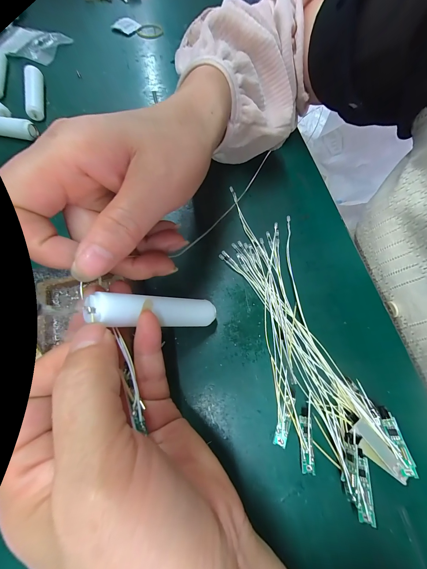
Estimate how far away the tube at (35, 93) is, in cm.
28.7
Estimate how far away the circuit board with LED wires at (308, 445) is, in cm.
15.5
